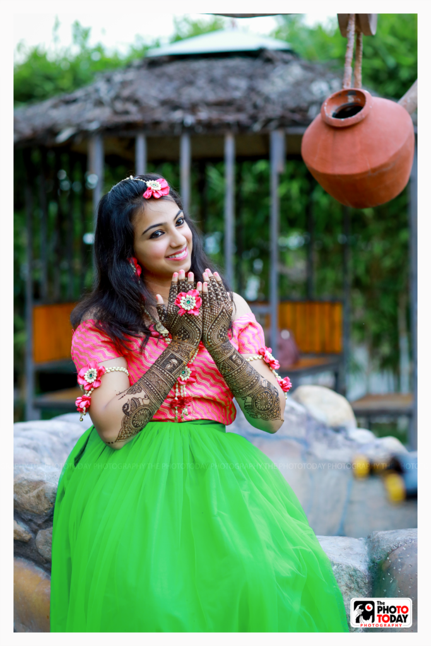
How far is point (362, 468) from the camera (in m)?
3.119
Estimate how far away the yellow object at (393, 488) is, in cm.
313.5
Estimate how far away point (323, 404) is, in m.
3.383
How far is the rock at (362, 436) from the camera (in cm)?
323.6
